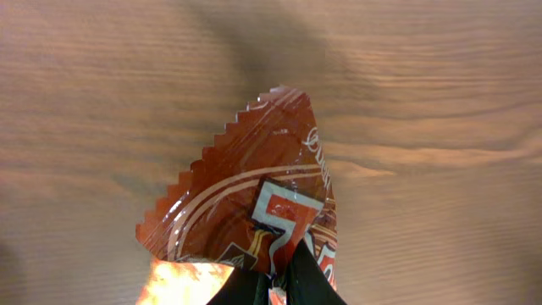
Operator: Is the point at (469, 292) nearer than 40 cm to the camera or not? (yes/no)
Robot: yes
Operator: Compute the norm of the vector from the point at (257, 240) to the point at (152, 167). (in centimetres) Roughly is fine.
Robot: The estimated distance from the point at (152, 167) to the point at (257, 240) is 14 cm.
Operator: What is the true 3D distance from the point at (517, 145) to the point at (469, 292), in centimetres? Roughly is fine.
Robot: The actual distance between the point at (517, 145) and the point at (469, 292) is close to 14 cm.
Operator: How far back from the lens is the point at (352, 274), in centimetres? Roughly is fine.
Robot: The scene depth at the point at (352, 274) is 20 cm.
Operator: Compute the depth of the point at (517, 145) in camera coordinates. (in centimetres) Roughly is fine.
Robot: The z-distance from the camera to the point at (517, 145) is 25 cm.
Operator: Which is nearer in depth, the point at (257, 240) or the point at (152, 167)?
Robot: From the camera's viewpoint, the closer of the point at (257, 240) and the point at (152, 167) is the point at (257, 240).
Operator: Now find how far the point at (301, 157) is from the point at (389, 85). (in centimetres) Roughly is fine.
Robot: distance from the point at (389, 85) to the point at (301, 157) is roughly 19 cm
